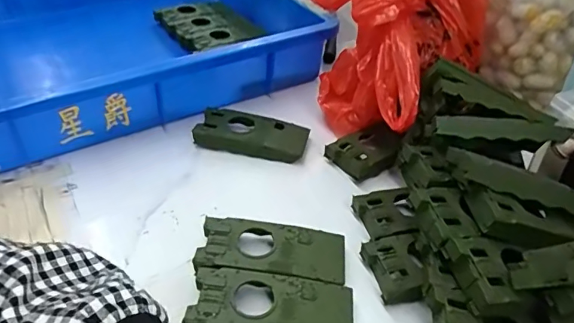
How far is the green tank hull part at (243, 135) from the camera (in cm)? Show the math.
Edge pixels: (195, 125), (306, 146)
True size ≈ 10.8 cm
Apparent size = √((306 − 195)² + (146 − 125)²) = 113 px
Focal length ≈ 480 px
Distance = focal length × true size ÷ apparent size = 480 × 10.8 ÷ 113 = 45.9 cm
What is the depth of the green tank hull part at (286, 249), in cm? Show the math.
Edge pixels: (196, 249), (345, 263)
True size ≈ 10.8 cm
Apparent size = √((345 − 196)² + (263 − 249)²) = 150 px
Distance = focal length × true size ÷ apparent size = 480 × 10.8 ÷ 150 = 34.6 cm
